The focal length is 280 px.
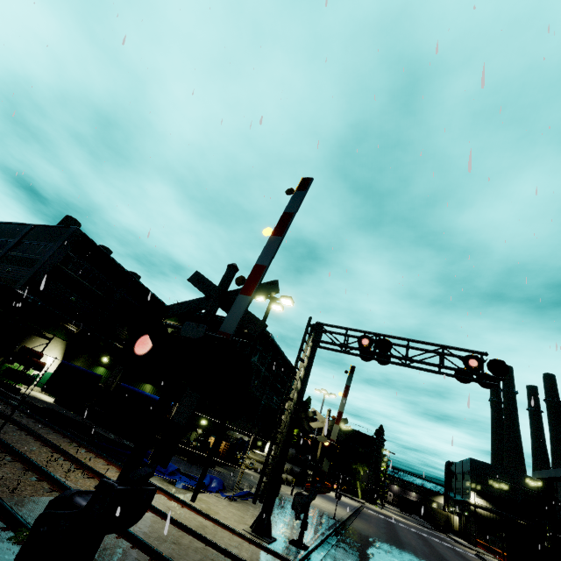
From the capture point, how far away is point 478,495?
58.1 metres

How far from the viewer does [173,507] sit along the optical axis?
991 centimetres

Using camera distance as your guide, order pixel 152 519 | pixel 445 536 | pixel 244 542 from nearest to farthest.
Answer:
pixel 152 519 → pixel 244 542 → pixel 445 536

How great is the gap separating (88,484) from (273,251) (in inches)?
410

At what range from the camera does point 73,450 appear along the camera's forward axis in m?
11.9

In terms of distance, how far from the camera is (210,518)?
991cm

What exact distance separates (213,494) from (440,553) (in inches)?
1096

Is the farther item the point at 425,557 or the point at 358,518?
the point at 358,518

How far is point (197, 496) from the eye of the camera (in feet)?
40.7

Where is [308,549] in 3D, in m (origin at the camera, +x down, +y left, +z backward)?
(10.62, -1.13, -11.09)

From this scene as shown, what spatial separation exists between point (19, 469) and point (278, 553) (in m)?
8.14

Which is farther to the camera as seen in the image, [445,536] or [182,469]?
[445,536]

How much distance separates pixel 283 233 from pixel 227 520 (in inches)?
464

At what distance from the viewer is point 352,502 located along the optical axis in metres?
41.8

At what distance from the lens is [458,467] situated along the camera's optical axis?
70562mm

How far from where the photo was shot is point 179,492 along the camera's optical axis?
496 inches

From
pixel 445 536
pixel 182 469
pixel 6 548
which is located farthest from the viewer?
pixel 445 536

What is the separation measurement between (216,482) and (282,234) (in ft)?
54.7

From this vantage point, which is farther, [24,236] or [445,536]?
[445,536]

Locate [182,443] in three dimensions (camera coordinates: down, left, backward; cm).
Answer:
(1285, 768, -2205)

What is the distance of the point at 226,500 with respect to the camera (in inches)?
539

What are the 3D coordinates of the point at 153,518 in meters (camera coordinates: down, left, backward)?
(7.02, 3.74, -8.27)

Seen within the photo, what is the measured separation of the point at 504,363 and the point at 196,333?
39.1 feet
